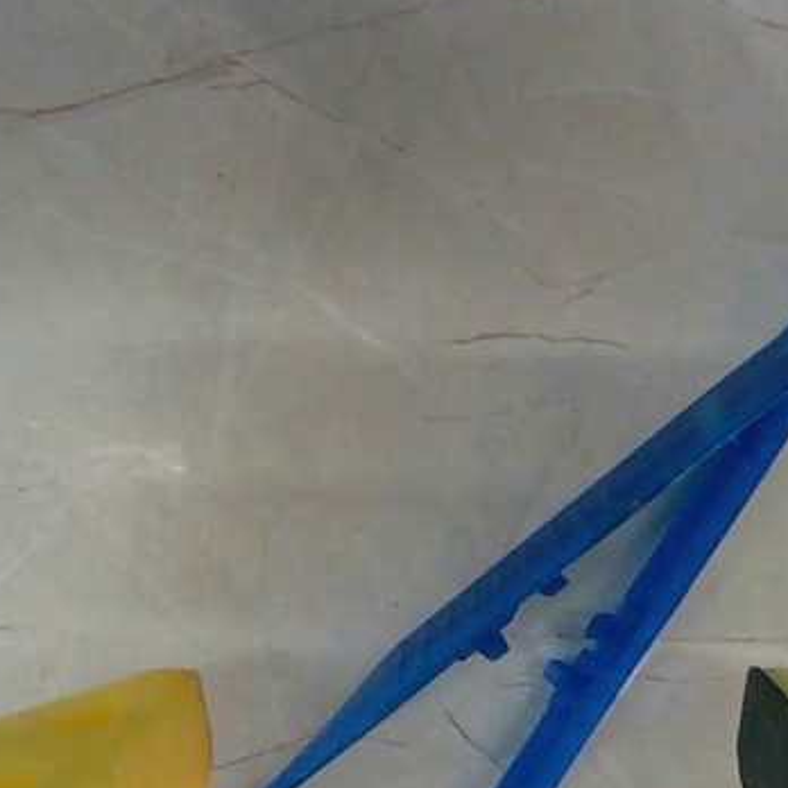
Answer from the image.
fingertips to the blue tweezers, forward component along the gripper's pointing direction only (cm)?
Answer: 1.4 cm
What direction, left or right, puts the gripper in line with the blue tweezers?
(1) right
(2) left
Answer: 1
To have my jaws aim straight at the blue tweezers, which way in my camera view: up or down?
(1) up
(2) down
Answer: 1
